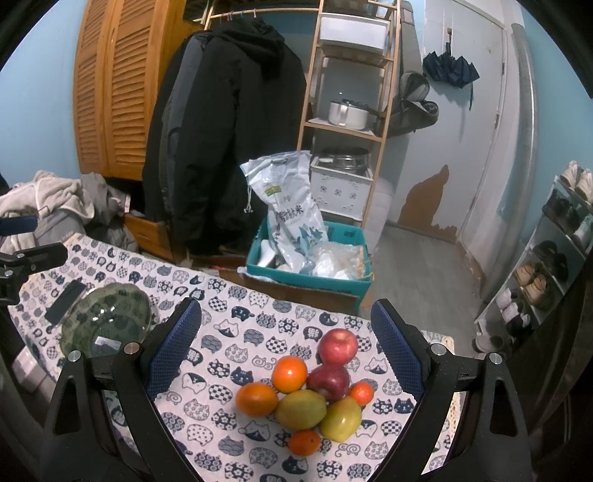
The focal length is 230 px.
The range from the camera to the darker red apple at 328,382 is 30.1 centimetres.
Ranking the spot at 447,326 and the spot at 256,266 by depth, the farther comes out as the spot at 447,326.
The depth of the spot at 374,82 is 78.1 centimetres.
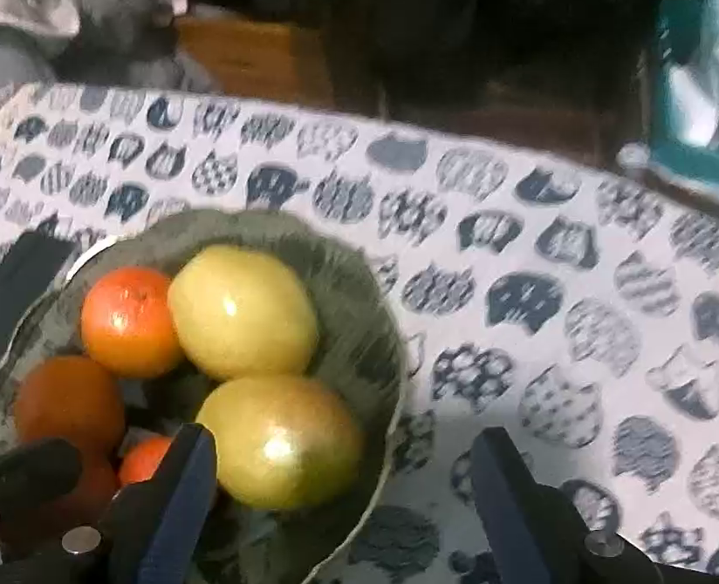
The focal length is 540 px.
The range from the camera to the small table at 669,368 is 24.5 centimetres.
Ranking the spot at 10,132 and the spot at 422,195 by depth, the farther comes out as the spot at 10,132.
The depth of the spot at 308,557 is 19.4 centimetres.
